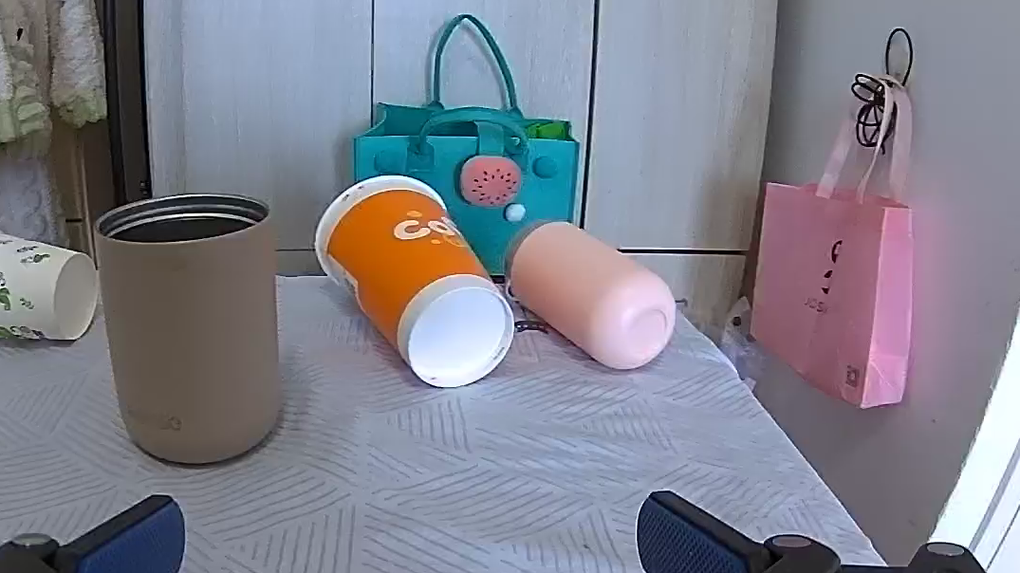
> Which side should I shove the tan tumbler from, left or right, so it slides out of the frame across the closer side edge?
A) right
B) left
A) right
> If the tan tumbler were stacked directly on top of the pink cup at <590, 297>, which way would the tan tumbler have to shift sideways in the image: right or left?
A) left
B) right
B) right
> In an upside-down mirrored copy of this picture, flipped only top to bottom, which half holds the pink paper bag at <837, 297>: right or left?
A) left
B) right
B) right
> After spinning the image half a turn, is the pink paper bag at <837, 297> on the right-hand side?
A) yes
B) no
B) no
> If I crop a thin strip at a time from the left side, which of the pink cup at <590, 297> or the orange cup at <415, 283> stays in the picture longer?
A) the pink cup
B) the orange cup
A) the pink cup
